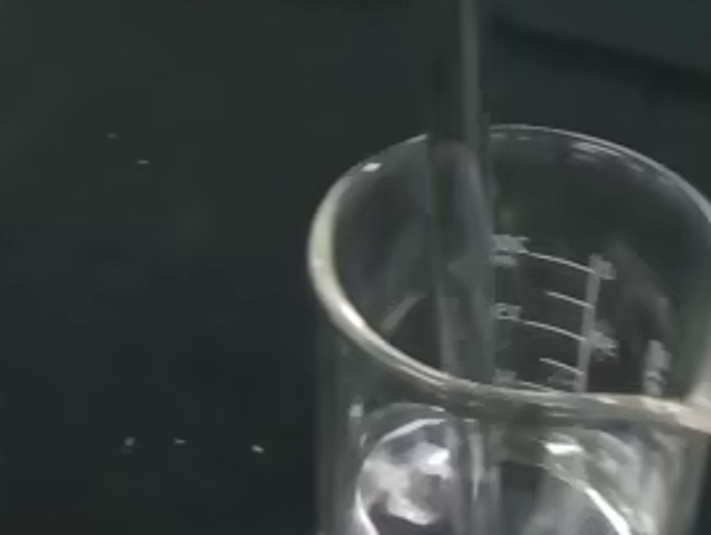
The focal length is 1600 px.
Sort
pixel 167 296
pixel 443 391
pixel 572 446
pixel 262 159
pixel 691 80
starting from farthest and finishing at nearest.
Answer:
pixel 691 80
pixel 262 159
pixel 167 296
pixel 572 446
pixel 443 391

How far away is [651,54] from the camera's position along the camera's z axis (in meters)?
0.473

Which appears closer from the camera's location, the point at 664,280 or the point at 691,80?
the point at 664,280

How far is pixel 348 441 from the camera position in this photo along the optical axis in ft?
0.886

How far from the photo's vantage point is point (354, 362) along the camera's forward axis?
24.9cm

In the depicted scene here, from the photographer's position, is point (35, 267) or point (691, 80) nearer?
point (35, 267)

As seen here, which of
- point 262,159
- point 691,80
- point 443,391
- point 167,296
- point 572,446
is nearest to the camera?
point 443,391

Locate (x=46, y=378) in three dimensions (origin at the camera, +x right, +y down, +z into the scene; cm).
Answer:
(-7.2, 2.6, 37.1)

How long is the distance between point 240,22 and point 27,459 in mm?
179

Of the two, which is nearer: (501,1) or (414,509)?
(414,509)

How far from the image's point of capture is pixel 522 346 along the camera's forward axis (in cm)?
31.2

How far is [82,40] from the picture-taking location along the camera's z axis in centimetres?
47.4

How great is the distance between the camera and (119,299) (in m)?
0.391

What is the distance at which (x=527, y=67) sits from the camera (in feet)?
1.535

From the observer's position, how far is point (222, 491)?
1.142 feet

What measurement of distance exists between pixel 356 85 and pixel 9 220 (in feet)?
0.360

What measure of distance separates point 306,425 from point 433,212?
9.5cm

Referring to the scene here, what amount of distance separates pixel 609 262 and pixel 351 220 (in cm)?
4.9

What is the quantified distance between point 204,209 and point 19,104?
73 mm

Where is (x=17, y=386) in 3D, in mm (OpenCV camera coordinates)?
(-78, 28, 369)

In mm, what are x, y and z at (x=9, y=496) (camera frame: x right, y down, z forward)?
(-74, 49, 345)

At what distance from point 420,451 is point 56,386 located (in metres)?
0.136

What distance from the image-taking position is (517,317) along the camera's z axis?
0.308 m
